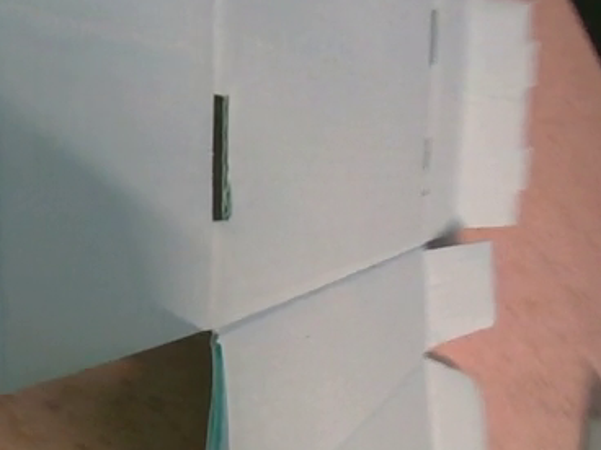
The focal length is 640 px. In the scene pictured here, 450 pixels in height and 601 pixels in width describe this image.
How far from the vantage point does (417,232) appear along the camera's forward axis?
247mm

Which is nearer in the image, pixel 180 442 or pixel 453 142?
pixel 180 442

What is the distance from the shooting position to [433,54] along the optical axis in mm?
259

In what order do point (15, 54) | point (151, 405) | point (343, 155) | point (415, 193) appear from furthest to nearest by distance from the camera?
1. point (415, 193)
2. point (343, 155)
3. point (151, 405)
4. point (15, 54)

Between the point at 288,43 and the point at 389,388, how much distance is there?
0.120m

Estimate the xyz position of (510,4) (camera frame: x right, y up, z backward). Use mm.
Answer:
(94, 101, -311)

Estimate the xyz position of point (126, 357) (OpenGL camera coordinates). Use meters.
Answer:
(-0.040, -0.031, -0.142)

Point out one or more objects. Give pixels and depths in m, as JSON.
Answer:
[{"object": "sheet", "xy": [103, 118], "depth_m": 0.133}]

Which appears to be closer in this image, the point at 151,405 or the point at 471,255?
the point at 151,405

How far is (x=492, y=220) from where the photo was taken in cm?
29.8

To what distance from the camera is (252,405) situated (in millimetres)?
162

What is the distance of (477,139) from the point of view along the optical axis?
0.293 metres

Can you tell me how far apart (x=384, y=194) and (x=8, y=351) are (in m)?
0.140

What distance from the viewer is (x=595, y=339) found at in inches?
16.19

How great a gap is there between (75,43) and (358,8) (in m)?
0.106

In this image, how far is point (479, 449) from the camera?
27.0cm

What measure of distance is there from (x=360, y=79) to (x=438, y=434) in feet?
0.445

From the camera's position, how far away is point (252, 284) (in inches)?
6.53
